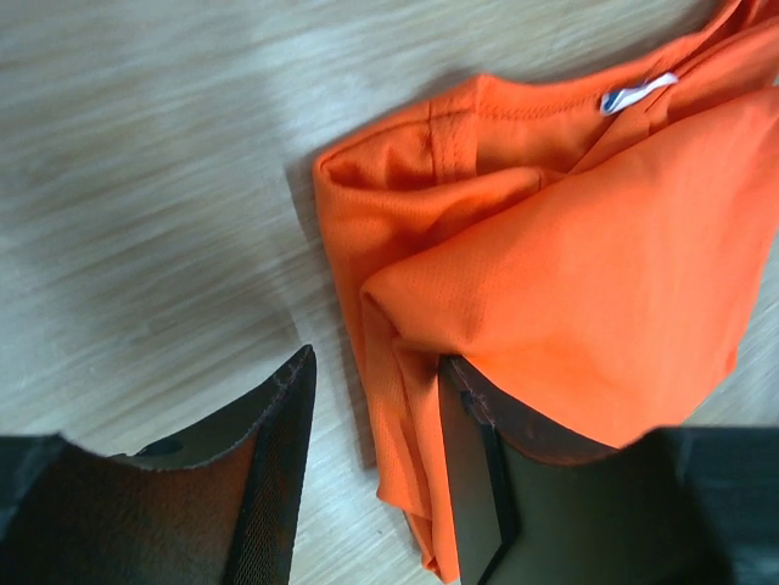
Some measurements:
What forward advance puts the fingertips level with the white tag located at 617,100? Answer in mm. Something like 87 mm.
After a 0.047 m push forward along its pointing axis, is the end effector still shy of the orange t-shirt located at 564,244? no
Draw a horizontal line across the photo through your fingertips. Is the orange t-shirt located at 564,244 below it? No.
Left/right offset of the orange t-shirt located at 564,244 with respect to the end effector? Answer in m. 0.059 m right, roughly.
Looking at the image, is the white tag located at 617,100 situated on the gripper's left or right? Looks like right.
